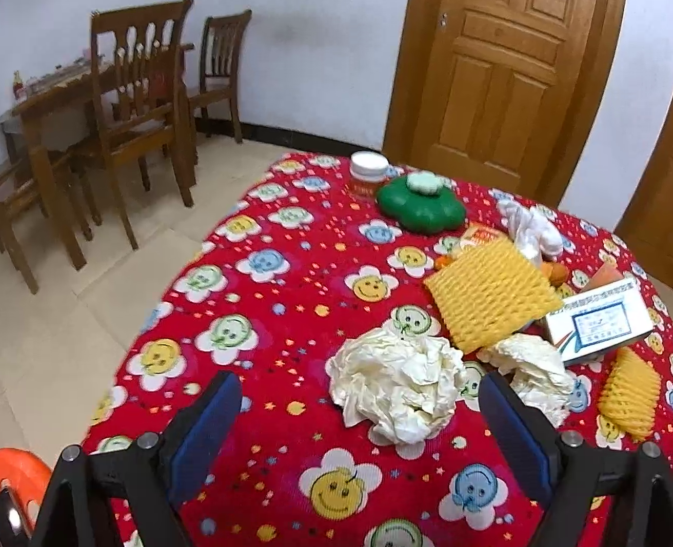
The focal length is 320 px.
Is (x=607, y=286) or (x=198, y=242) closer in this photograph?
(x=607, y=286)

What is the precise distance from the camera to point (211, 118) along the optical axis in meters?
1.950

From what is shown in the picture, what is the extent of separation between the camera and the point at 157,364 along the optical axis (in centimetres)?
17.4

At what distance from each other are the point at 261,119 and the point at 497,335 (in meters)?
2.030

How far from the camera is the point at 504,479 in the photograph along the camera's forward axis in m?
0.130

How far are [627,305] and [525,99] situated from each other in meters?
1.580

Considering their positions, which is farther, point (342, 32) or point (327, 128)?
point (327, 128)

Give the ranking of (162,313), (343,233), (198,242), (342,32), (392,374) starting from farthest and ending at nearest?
(342,32) > (198,242) > (343,233) > (162,313) > (392,374)

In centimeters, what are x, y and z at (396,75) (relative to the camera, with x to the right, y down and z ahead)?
(27.0, -97.4, 130.5)

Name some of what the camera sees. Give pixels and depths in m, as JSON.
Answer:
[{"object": "green flower-shaped container", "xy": [420, 207], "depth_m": 0.297}, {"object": "red smiley-flower cloth", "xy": [274, 307], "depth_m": 0.217}, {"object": "white-lidded jar", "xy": [369, 173], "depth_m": 0.320}, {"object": "white-teal box", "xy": [599, 322], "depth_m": 0.169}, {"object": "large crumpled paper ball", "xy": [399, 386], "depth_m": 0.137}]

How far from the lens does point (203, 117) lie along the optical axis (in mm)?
1934

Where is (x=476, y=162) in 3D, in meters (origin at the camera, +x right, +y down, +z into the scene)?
(0.768, -0.626, 1.560)

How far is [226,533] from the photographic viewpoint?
0.350 feet

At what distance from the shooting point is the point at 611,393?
151 mm

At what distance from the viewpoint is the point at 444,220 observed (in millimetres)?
296

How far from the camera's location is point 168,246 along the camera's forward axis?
114.0 centimetres

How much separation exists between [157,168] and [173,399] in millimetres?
1967

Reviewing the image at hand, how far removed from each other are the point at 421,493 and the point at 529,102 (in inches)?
68.47
